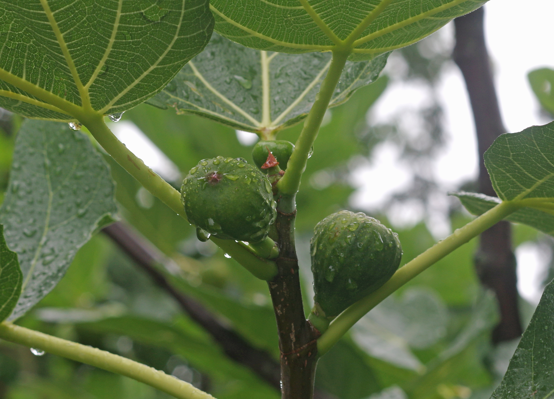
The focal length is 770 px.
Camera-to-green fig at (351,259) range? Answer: 0.318 m.
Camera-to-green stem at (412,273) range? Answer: 0.324 m.
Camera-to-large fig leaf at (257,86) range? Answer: 0.392 m.
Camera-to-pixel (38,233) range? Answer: 0.411 m.
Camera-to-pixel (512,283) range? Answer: 0.570 m.
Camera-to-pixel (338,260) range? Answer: 0.321 m.
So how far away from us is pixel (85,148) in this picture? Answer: 0.421 m.
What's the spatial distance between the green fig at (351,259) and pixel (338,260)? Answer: 0.006 m.
